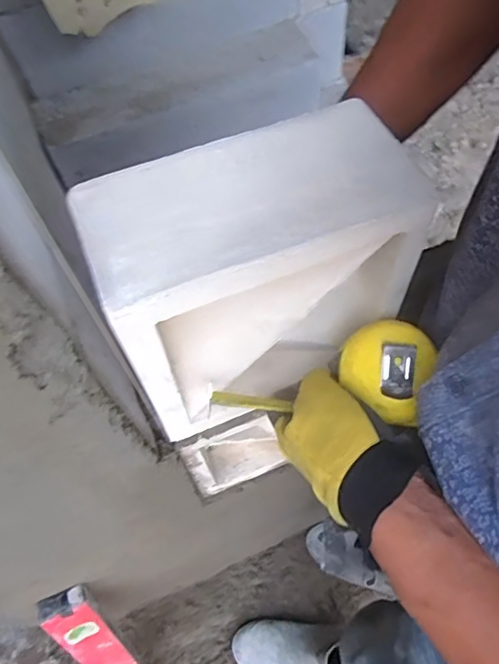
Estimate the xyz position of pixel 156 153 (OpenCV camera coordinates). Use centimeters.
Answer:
(-19.6, -37.6, 109.9)

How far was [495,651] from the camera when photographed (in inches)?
9.59

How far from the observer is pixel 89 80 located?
1.093 meters

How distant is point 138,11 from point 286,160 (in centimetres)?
89.8

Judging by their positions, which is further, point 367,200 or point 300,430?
point 300,430

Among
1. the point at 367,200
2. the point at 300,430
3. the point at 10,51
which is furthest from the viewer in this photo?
the point at 10,51

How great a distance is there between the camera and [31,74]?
1.020 metres

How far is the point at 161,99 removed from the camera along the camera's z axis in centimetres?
105.7

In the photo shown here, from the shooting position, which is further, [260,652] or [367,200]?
[260,652]

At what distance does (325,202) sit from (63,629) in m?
0.670

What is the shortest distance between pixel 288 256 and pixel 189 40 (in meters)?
1.015

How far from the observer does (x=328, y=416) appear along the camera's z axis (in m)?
0.326

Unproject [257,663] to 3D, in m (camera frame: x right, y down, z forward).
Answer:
(0.016, 0.674, 1.078)

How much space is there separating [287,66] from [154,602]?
3.830 feet

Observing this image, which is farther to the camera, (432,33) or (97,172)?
(97,172)

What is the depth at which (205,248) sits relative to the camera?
0.286 meters

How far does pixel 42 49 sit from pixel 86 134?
0.179 m

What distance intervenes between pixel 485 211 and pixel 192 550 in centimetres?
72.0

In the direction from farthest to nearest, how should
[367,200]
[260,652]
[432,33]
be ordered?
[260,652] → [432,33] → [367,200]

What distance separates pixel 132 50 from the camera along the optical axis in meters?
1.078

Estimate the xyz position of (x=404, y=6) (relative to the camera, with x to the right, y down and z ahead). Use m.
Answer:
(0.116, -0.244, 0.387)

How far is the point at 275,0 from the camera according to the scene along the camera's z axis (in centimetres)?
112.3

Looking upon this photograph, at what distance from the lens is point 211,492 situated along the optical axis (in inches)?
24.33
